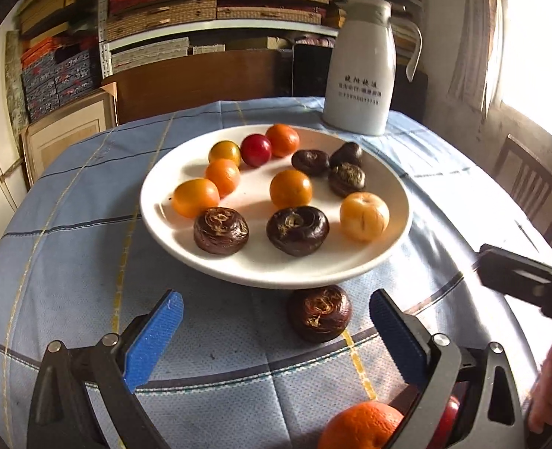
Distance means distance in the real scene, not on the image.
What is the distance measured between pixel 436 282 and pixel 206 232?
0.20 metres

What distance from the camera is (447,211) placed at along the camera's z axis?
0.778ft

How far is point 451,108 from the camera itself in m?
1.00

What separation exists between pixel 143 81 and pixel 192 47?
28.9 centimetres

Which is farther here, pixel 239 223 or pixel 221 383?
pixel 239 223

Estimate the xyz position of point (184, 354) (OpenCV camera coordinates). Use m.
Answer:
(-0.057, 0.081, 0.119)

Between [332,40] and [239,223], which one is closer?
[239,223]

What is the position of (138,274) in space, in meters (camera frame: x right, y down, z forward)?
(-0.111, 0.040, 0.159)

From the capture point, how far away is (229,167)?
203 millimetres

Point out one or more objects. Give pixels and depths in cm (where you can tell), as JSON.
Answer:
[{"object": "orange", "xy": [357, 433]}, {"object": "wooden chair", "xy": [532, 191]}, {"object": "white plate", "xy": [271, 270]}, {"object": "pale yellow fruit", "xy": [363, 216], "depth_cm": 16.1}, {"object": "blue checked tablecloth", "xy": [73, 243]}, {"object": "white thermos jug", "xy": [360, 64], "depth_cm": 32.0}]

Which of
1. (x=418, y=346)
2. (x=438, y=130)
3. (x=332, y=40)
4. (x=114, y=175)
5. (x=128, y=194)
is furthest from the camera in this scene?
(x=438, y=130)

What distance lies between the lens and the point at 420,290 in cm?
15.8

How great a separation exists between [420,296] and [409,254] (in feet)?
0.15

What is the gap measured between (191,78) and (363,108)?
2.891 ft

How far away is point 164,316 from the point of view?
0.09 m

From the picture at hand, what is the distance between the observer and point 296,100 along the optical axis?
1.801 feet

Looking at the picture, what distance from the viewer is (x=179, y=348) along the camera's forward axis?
0.12 meters

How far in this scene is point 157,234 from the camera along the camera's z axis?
0.14 metres
